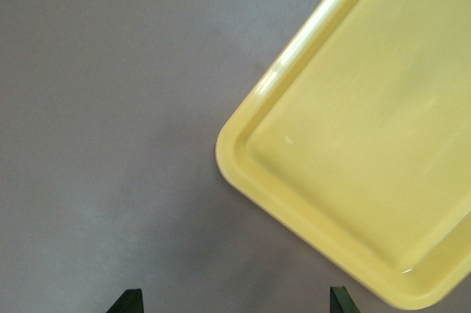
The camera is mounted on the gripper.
<question>How far is the yellow tray seen at (387,143) displaced vertically from the end effector's aim, in the end effector frame? [millimetres] Digits only. Use signs: + is down.</question>
<answer>-75</answer>
<question>Quick one: lateral offset from the jaws to the yellow tray seen at (387,143)? [millimetres] Digits only. Positive means right.</question>
<answer>132</answer>
<question>What's the remaining forward stroke to the yellow tray seen at (387,143)? [millimetres] Digits only.</question>
<answer>138</answer>
